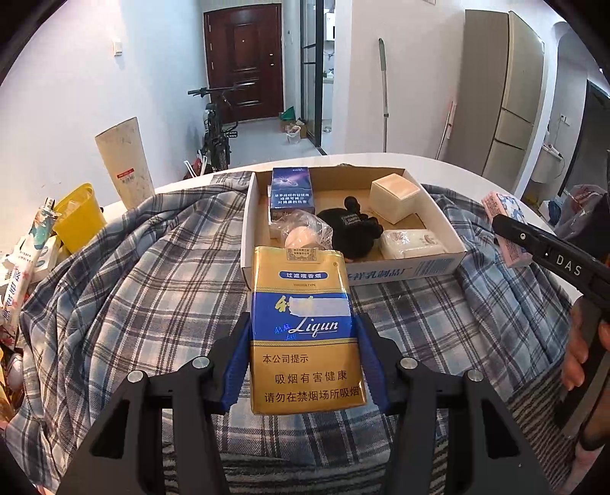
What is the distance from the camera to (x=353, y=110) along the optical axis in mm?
1267

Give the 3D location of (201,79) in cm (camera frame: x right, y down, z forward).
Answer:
(-142.4, -244.6, 229.0)

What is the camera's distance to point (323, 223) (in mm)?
234

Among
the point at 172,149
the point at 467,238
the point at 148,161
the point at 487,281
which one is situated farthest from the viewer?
the point at 172,149

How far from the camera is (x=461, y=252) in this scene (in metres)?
0.216

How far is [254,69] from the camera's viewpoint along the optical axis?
2.794m

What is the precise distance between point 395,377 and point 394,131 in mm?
1738

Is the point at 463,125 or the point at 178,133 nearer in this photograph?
the point at 463,125

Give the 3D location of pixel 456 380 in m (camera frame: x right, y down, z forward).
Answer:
(0.056, 0.046, 0.065)

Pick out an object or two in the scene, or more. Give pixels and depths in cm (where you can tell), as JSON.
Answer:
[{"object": "white wrapped packet", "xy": [412, 242], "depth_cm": 24.4}, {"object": "cream cube-shaped box", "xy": [395, 196], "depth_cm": 27.5}, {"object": "gold-and-blue cigarette pack", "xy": [305, 328], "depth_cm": 10.6}, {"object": "plaid shirt", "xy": [134, 274], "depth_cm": 22.2}, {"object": "yellow bin", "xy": [78, 217]}, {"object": "crinkled clear bag", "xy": [305, 232]}]

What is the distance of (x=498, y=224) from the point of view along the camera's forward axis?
0.501 ft

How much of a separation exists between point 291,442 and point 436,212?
297mm

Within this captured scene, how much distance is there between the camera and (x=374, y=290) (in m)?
0.234

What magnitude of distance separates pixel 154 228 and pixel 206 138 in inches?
106.41

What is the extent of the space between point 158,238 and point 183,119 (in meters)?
2.163

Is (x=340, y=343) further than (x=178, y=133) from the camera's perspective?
No

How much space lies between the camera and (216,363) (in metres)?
0.077

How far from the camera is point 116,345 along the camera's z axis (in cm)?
16.9
